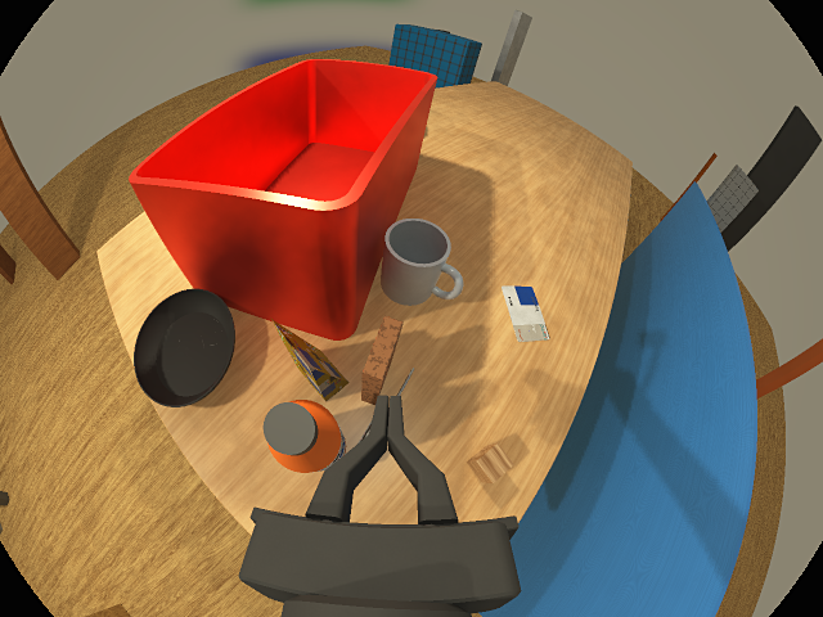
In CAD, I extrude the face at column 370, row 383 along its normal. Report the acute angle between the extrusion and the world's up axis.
approx. 90°
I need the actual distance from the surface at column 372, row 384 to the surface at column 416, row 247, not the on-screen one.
approx. 7.7 inches
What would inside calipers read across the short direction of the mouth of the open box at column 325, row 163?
approx. 8.5 inches
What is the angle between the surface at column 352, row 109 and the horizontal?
approx. 90°
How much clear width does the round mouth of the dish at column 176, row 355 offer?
approx. 5.5 inches
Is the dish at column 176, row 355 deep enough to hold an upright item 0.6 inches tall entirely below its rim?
yes
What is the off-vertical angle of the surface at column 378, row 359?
approx. 90°
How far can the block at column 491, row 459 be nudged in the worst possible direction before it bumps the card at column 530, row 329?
approx. 5.5 inches
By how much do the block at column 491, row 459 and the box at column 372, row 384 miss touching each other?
approx. 4.4 inches
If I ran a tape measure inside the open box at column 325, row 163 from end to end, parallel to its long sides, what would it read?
approx. 14.8 inches
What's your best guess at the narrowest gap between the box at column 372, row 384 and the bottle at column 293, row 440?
approx. 1.5 inches
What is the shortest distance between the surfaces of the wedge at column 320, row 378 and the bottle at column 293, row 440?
approx. 0.8 inches
